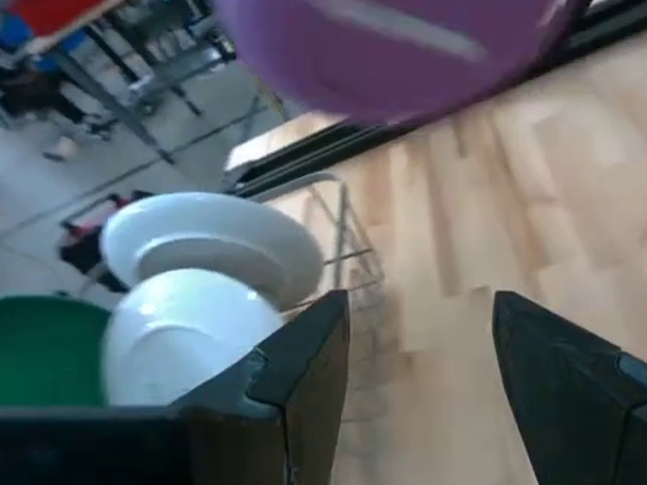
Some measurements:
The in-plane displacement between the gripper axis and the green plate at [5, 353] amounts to 13 inches left and 7 inches down.
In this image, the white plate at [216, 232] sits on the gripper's left.
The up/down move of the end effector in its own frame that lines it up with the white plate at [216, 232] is 3 inches down.
